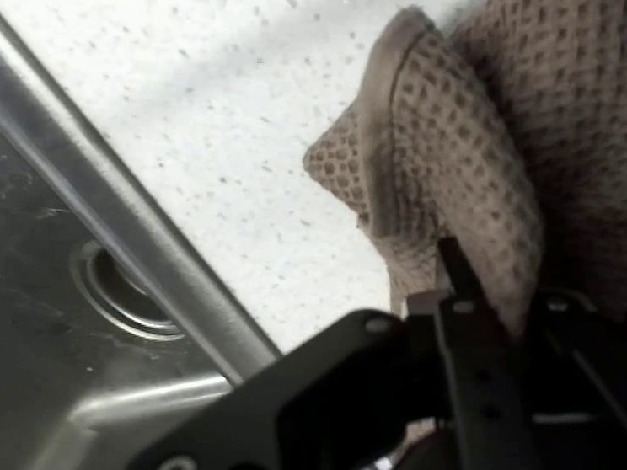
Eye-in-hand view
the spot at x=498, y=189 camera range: 126 millimetres
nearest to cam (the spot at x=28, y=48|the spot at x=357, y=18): The spot at x=357, y=18
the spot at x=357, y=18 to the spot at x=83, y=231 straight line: 383 millimetres
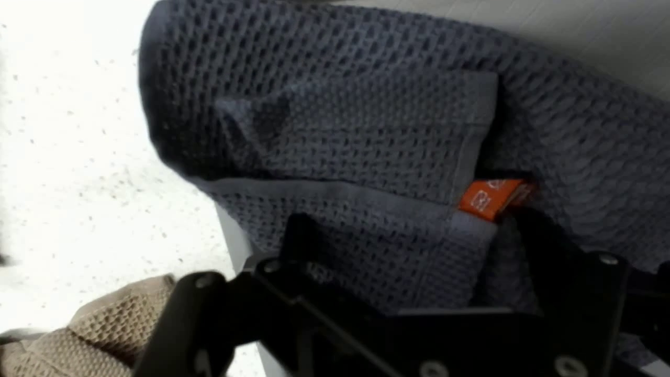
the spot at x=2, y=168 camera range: 201 millimetres
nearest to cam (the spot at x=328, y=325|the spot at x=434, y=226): The spot at x=328, y=325
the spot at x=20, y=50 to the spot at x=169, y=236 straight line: 109 millimetres
